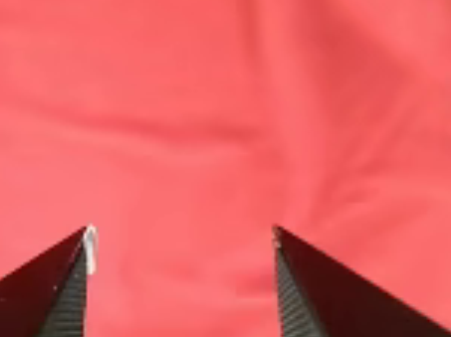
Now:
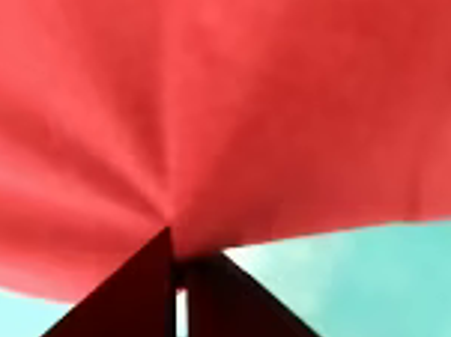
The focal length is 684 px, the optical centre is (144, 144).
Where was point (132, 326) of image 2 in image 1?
on the gripper
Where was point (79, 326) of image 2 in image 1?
on the gripper
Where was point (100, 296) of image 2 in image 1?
on the gripper
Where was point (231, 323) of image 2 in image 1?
on the gripper
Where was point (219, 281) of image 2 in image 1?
on the gripper
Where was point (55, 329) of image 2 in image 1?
on the gripper
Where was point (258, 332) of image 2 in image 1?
on the gripper
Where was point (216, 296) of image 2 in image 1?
on the gripper
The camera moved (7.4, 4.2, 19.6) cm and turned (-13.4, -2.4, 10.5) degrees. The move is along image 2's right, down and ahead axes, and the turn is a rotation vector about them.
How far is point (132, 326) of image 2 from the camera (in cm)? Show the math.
In image 1: it moves with the camera, so can't triangulate
Estimated depth ≈ 11.4 cm
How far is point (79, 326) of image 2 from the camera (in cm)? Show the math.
In image 1: it moves with the camera, so can't triangulate
Estimated depth ≈ 11.3 cm
